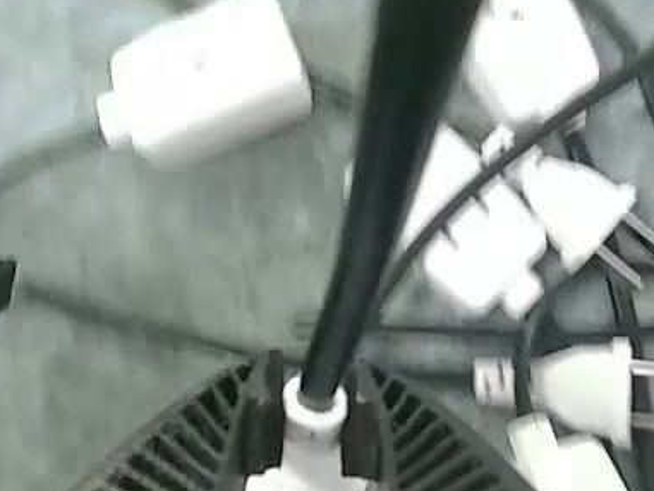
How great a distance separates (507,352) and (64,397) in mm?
123

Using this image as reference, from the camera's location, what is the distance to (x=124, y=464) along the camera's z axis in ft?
0.33

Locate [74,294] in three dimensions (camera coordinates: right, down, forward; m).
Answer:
(-0.074, 0.014, 0.230)

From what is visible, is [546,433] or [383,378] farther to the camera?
[546,433]

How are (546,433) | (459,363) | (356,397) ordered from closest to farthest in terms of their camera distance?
1. (356,397)
2. (546,433)
3. (459,363)

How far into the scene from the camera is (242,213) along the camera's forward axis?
23.1 cm

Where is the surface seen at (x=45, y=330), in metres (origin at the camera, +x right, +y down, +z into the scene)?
(-0.081, 0.025, 0.227)

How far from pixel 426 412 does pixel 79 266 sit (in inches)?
5.88

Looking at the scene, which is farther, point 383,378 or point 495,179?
point 495,179

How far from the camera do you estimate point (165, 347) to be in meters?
0.22

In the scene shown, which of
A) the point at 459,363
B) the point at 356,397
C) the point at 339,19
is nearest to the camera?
the point at 356,397

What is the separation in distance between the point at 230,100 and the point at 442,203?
65 millimetres

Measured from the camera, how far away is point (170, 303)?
0.741 ft

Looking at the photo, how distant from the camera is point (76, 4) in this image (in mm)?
257

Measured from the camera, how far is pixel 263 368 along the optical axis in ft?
0.41

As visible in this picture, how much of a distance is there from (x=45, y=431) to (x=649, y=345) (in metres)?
0.17

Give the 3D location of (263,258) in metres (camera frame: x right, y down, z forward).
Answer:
(-0.018, 0.004, 0.226)

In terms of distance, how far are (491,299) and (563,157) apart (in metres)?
0.05

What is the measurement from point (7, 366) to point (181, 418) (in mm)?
134

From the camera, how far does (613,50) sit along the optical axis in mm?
232

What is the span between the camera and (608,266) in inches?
8.20

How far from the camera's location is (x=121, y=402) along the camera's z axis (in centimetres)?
21.8

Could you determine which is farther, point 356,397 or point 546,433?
point 546,433
